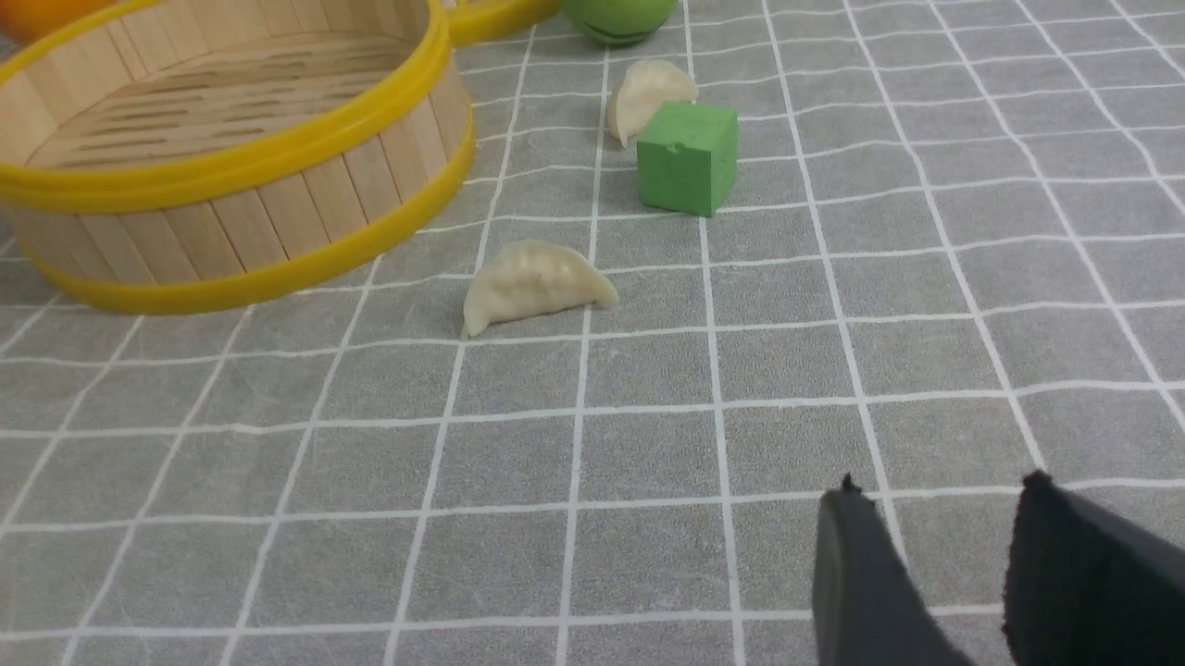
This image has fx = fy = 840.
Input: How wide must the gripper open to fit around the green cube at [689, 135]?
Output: From the image, the width of the green cube at [689, 135] is estimated at 4.5 centimetres.
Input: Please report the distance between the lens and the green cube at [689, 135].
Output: As far as I can tell, the green cube at [689, 135] is 35.6 centimetres from the camera.
